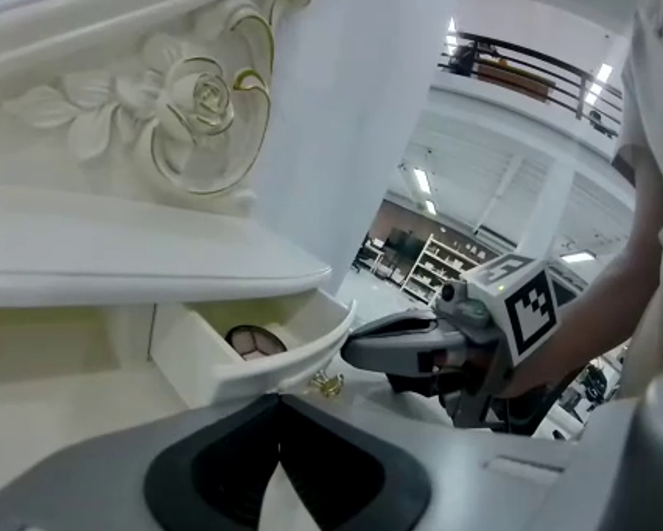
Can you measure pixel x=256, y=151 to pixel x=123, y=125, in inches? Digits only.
5.3
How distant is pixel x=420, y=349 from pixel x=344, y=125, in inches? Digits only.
14.2
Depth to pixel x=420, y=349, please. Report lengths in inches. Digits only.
7.3
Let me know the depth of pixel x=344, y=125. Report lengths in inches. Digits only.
14.8
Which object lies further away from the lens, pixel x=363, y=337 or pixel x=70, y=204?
pixel x=363, y=337
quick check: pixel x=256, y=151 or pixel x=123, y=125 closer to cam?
pixel x=123, y=125
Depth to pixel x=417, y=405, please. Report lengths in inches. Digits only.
9.9
